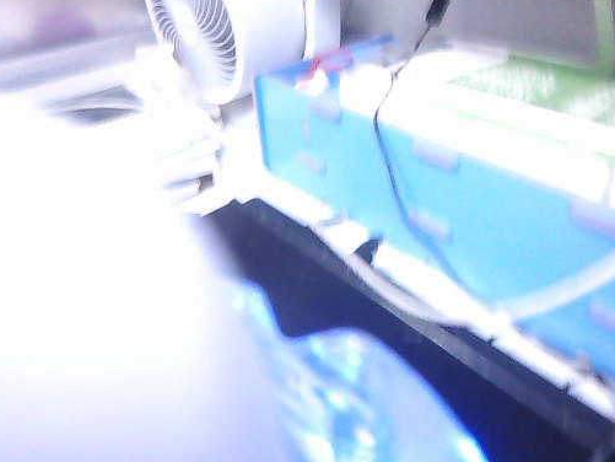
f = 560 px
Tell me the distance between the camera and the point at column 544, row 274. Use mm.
It's 377 mm away.
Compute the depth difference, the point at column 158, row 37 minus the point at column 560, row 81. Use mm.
About 279 mm further away.
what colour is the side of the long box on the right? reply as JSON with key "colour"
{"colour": "blue"}
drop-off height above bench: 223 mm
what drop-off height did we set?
223 mm above the bench
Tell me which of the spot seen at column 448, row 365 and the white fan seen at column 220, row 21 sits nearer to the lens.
That would be the spot seen at column 448, row 365.
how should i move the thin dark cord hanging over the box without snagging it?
Lift it gently, don't yank it.
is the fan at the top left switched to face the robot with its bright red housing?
The fan's housing is white, not red.
